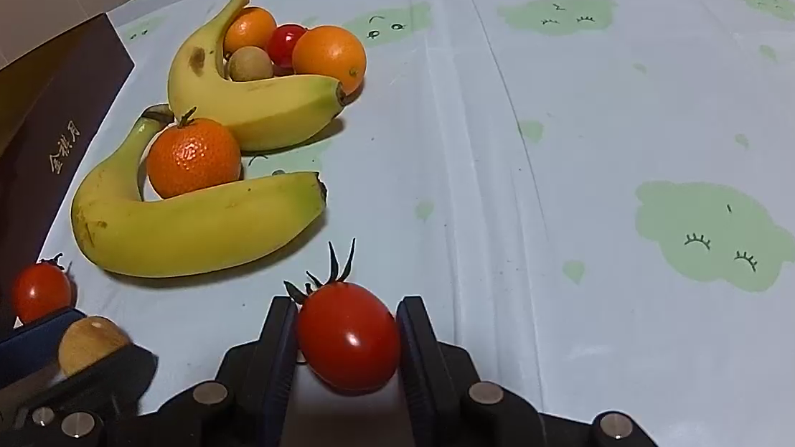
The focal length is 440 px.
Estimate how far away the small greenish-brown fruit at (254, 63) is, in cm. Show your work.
Physical span ≈ 2.4 cm
Edge pixels: (227, 63), (272, 63)
Span in pixels = 272 - 227 = 45 px
Depth = focal length · physical span / span in pixels = 440 · 2.4 / 45 = 23.5 cm
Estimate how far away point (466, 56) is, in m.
0.209
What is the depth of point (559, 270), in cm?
12.5
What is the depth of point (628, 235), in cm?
12.4
